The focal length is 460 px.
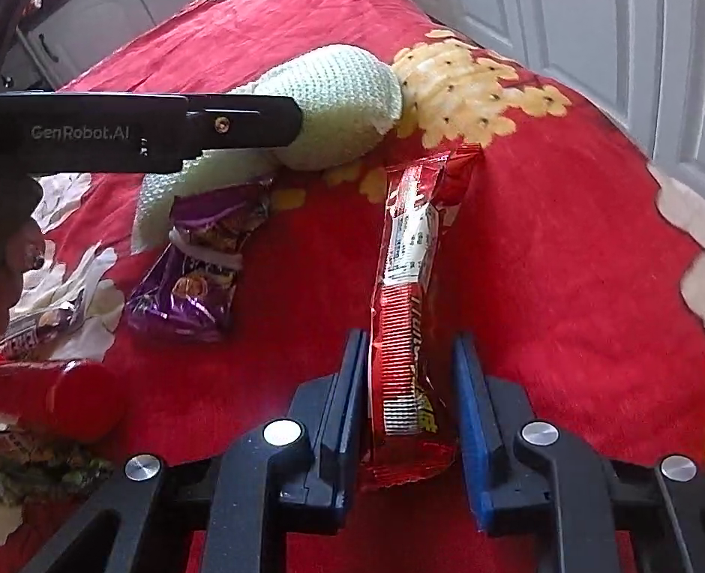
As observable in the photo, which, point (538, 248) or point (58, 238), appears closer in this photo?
point (538, 248)

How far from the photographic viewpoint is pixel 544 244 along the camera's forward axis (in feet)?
0.413

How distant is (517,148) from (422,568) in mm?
132

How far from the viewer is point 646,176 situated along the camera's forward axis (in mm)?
126

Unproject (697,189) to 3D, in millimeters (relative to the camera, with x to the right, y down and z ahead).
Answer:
(542, -141, 565)

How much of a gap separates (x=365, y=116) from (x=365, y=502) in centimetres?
12.8

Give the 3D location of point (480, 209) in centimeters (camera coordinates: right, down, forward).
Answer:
(4.1, -2.4, 14.1)

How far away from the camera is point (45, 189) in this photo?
30.3cm

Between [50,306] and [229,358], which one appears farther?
[50,306]

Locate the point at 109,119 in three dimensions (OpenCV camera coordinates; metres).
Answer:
(-0.070, -0.044, 0.110)

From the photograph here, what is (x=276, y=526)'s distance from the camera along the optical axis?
0.067 metres

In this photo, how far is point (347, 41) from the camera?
240 mm

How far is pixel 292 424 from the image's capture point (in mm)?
87

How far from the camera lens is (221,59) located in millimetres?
310

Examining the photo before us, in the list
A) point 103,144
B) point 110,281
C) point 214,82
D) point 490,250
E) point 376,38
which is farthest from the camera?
point 214,82

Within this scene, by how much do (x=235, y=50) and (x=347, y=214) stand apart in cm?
22.7

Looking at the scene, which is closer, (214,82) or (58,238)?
(58,238)

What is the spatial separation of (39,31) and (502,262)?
1740 mm

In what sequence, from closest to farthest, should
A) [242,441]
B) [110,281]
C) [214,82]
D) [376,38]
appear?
[242,441] < [110,281] < [376,38] < [214,82]

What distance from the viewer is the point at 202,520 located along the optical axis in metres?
0.074

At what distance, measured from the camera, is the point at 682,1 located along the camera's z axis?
0.388 metres

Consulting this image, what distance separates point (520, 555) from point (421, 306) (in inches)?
2.63

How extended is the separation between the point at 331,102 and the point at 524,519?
0.147 metres
